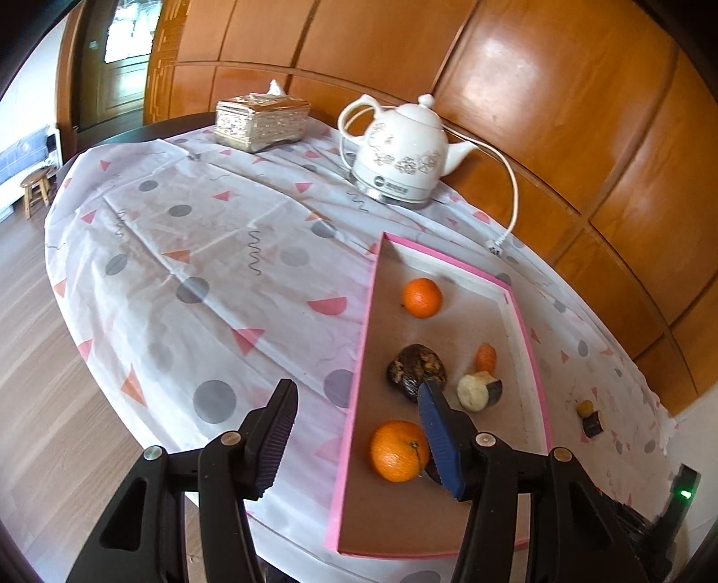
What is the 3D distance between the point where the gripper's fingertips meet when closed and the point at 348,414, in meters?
0.05

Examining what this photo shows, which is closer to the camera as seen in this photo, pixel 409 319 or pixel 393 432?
pixel 393 432

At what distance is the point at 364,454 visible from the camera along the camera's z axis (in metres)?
0.17

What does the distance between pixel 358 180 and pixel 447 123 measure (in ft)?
0.78

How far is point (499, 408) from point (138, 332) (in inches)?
12.73

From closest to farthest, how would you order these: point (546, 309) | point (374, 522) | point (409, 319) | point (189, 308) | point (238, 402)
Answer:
point (374, 522) → point (238, 402) → point (189, 308) → point (409, 319) → point (546, 309)

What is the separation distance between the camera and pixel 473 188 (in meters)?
0.48

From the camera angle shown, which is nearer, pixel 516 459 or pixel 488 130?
pixel 516 459

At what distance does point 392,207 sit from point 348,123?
8.30 inches

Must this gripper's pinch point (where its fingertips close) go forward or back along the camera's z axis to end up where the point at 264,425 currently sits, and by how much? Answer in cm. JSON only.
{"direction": "back", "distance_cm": 5.0}

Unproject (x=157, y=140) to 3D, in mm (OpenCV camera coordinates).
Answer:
(-412, -356, 372)

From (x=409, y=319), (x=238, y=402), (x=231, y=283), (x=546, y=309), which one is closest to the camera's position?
(x=238, y=402)

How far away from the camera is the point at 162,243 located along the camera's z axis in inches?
8.92

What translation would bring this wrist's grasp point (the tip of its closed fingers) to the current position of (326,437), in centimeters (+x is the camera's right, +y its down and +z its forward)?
(-2.0, 4.8, 4.0)

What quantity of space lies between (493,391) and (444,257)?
0.17 metres

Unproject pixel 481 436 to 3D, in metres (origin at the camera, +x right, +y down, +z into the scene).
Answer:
(0.039, 0.039, 0.074)

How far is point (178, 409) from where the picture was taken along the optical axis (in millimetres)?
151

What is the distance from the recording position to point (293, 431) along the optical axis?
0.546ft

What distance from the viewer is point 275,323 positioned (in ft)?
0.71

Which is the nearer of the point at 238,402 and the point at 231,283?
the point at 238,402

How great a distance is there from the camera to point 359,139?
39.9 centimetres

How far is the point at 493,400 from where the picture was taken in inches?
7.83

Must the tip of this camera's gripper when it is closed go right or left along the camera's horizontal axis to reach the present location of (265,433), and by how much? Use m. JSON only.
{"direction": "left", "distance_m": 0.028}

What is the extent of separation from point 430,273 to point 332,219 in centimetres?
14.0

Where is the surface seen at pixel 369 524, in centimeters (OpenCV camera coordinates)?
(0.8, 13.4, 13.7)

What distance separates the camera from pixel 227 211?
29.2 cm

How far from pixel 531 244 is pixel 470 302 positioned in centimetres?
30.2
